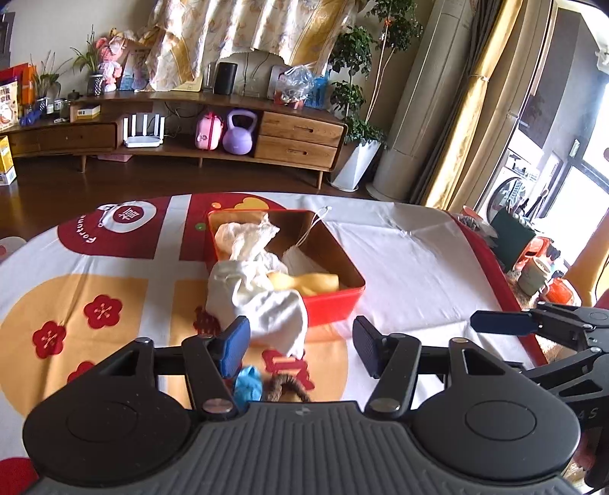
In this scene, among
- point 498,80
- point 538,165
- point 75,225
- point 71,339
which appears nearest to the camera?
point 71,339

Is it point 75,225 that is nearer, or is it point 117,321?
point 117,321

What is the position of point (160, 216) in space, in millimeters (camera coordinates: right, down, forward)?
(-244, -66, 451)

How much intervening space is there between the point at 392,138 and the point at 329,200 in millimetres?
1385

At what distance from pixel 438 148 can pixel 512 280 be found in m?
1.268

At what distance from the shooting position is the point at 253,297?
0.285 metres

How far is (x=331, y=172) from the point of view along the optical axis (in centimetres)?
187.6

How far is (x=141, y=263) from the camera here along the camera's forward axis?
1.180 feet

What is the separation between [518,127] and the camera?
131.5cm

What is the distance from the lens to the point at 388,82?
1560 millimetres

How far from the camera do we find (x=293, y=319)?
0.299 meters

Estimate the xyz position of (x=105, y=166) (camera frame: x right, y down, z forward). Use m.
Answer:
(-1.225, -0.545, 1.413)

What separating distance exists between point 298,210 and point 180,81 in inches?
58.25

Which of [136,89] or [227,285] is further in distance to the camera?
[136,89]

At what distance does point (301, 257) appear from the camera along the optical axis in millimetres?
413

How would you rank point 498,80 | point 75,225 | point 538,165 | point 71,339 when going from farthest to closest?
point 538,165 → point 498,80 → point 75,225 → point 71,339

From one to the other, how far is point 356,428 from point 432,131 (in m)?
1.929

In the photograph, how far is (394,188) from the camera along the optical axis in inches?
73.62

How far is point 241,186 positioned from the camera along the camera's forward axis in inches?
63.04

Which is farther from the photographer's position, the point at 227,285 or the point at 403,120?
the point at 403,120

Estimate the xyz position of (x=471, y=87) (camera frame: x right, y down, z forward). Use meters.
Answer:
(1.018, -0.998, 1.264)

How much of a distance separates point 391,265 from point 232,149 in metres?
1.311

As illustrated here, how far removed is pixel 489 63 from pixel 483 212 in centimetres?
107.9
